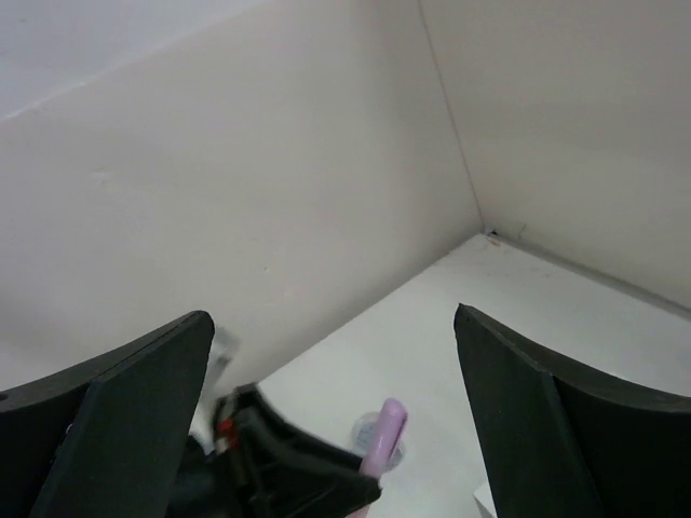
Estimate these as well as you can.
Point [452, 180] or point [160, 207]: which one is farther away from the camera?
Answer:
point [452, 180]
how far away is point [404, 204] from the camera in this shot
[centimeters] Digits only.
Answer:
84.8
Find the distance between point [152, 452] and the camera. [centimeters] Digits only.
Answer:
10.4
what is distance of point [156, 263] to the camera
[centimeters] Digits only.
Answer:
67.9
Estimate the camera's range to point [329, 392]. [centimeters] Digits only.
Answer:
70.7
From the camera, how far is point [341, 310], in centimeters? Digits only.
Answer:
86.2
